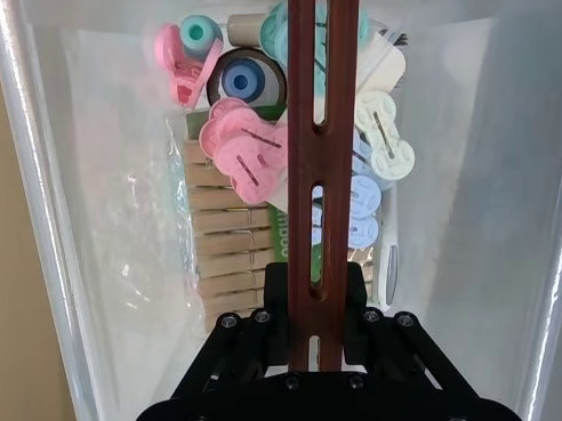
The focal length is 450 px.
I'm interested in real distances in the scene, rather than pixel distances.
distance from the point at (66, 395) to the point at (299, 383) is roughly 42 cm
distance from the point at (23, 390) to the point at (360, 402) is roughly 46 cm
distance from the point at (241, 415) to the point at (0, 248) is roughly 39 cm
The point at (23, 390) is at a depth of 45 cm.
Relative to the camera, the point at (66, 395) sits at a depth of 45 cm.
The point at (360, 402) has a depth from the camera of 11 cm.
